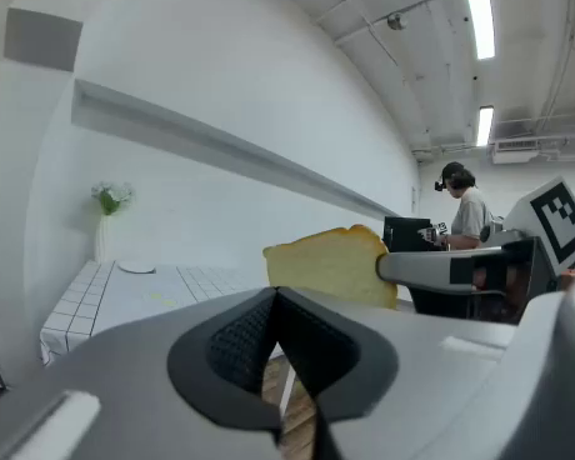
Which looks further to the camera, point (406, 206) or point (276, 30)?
point (406, 206)

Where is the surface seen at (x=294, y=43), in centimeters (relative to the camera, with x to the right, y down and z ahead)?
(6.9, -142.6, 102.9)

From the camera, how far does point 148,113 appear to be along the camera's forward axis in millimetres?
634

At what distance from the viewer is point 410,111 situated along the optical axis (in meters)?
2.370

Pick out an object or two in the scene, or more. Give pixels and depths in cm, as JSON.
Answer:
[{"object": "bread", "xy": [331, 266], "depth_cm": 18.3}]

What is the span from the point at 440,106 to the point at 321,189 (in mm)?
2598

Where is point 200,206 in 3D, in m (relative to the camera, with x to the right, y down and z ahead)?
(-0.454, -0.112, 0.924)

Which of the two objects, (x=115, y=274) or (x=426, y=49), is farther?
(x=426, y=49)

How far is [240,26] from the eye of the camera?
2.386 feet

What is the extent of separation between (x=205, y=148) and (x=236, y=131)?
204 mm

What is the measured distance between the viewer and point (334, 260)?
0.182 meters

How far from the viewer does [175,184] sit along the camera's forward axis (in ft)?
2.695

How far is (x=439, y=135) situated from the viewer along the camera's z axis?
108.62 inches

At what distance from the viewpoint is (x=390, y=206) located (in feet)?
7.764

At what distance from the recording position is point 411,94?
2.010 m

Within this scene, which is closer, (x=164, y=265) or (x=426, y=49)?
(x=164, y=265)

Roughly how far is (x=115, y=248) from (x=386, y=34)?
113.88 inches

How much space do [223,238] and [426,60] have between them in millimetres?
2883
